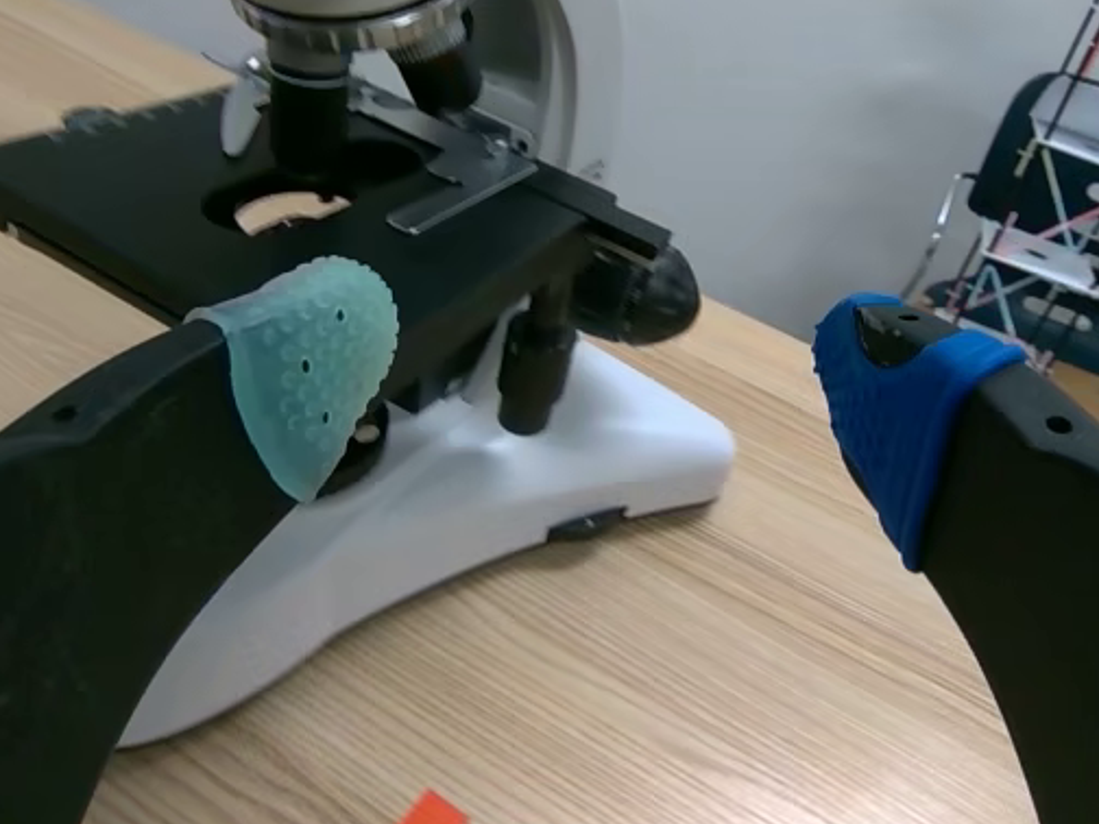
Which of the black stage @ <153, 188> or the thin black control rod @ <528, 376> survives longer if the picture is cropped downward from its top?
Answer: the thin black control rod
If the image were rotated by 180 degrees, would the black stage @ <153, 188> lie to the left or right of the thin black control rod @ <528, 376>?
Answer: right
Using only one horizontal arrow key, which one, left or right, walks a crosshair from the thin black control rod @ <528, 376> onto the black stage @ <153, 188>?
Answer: left
